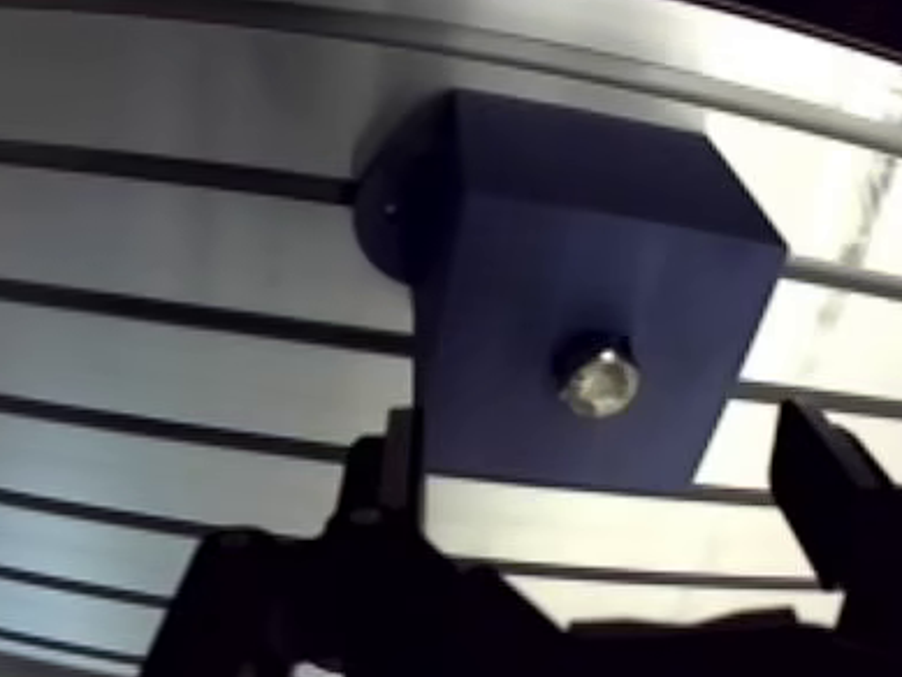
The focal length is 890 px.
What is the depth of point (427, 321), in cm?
20.6
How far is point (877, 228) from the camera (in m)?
0.263
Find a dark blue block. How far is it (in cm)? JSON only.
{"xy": [564, 221], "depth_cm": 18.5}
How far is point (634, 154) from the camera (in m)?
0.219
